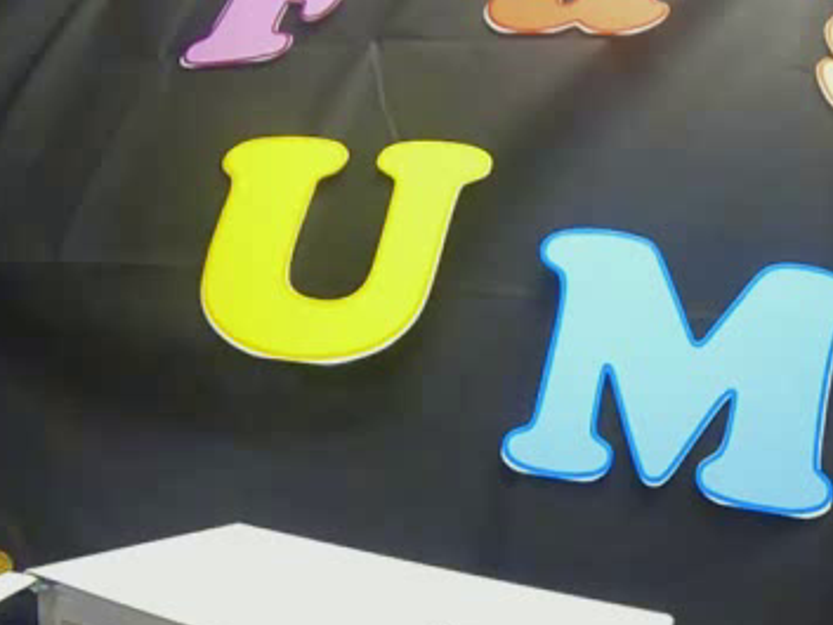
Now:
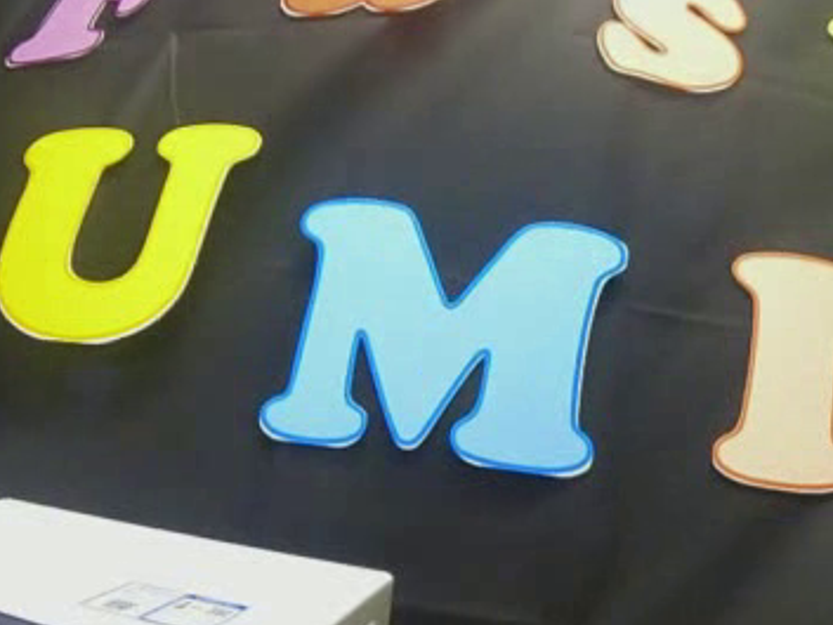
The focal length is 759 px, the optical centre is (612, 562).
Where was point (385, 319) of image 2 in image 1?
[632, 355]
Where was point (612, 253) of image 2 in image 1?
out of view
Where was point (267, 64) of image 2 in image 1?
[481, 81]
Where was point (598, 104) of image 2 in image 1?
[821, 143]
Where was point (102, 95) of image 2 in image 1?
[302, 103]
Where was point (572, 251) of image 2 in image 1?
[813, 294]
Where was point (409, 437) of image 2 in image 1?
[655, 474]
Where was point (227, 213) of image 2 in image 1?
[460, 236]
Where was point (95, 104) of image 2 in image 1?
[296, 113]
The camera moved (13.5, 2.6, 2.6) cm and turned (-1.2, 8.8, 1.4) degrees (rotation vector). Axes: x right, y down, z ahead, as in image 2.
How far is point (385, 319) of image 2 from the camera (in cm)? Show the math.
In image 1: (632, 355)
Lens distortion: too large to triangulate
Estimated depth: about 74.4 cm
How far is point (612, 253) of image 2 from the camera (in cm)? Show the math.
In image 1: out of view, so can't triangulate
Estimated depth: about 76.0 cm
